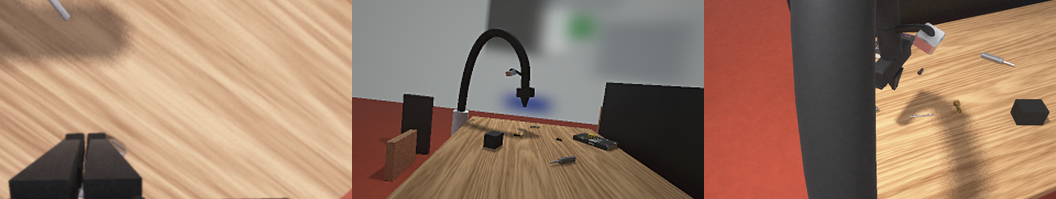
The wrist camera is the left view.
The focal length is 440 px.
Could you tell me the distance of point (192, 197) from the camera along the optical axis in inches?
12.37

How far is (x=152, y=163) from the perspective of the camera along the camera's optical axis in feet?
0.999

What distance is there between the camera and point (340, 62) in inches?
10.90

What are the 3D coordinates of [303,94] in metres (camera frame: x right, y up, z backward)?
(0.078, 0.004, -0.285)

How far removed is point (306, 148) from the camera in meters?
0.299

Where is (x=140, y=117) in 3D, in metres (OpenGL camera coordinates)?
(-0.024, -0.012, -0.291)

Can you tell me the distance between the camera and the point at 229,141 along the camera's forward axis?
0.298 m

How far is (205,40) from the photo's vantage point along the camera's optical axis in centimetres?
27.2

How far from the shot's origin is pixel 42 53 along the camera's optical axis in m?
0.274

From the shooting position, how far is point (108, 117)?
292mm

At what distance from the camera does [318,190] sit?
310 mm
